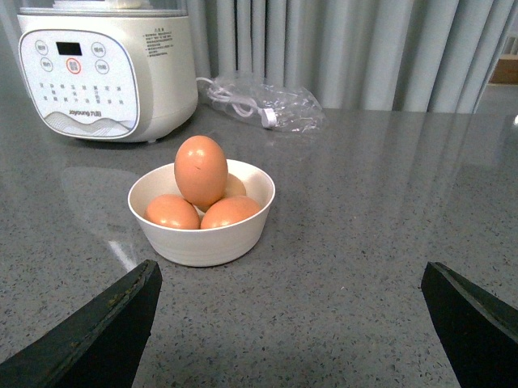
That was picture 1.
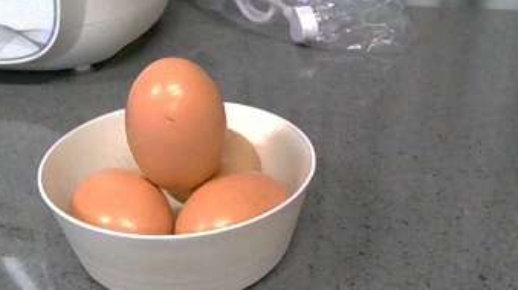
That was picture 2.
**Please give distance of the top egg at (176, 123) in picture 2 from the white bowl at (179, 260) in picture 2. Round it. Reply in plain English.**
I get 2 inches.

